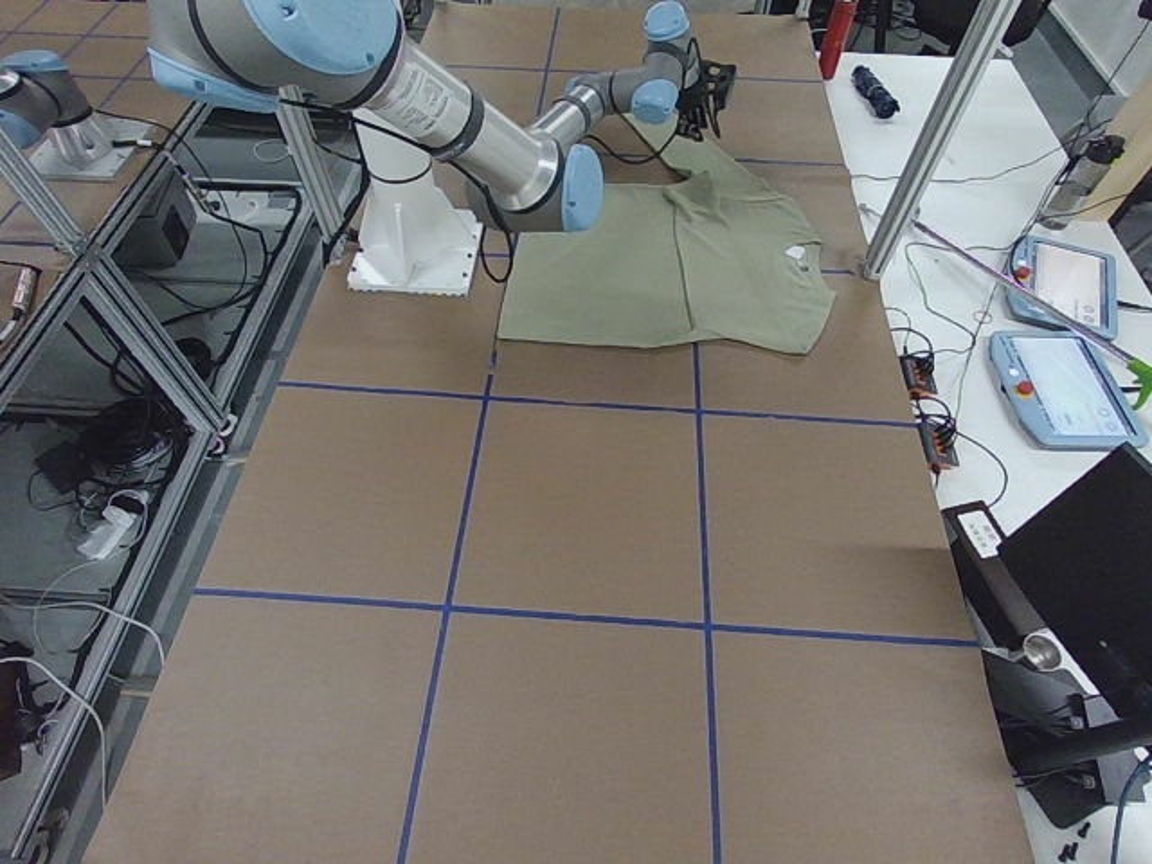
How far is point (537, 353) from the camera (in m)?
1.31
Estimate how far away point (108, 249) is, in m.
1.61
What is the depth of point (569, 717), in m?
0.93
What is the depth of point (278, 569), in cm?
105.6
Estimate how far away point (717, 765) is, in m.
0.90
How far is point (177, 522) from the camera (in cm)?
193.9
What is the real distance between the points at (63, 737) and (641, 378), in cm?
160.8
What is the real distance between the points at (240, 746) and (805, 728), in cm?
78.0
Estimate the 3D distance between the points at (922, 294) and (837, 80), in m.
0.95
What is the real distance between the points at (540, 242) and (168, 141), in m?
1.12
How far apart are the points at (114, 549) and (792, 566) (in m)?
1.82
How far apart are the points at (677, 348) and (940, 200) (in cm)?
99.3
